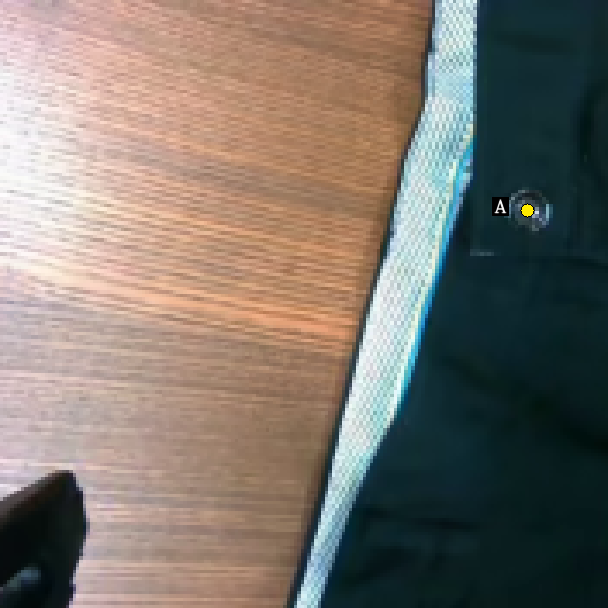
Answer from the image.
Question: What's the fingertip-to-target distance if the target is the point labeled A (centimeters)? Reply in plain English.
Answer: The point labeled A is 13.8cm away.

